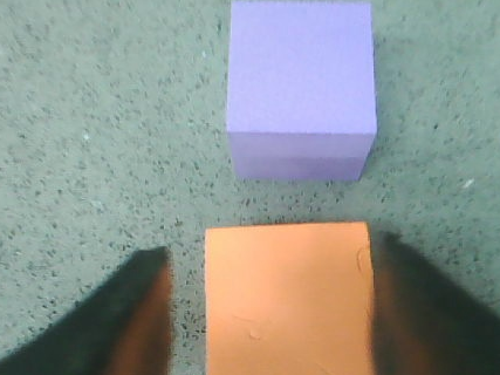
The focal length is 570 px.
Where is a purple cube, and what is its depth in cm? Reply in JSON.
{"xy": [301, 88], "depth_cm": 23.7}
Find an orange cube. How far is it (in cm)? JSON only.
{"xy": [292, 309], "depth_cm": 20.9}
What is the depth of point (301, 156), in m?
0.254
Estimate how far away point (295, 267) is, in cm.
21.5
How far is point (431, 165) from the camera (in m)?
0.288
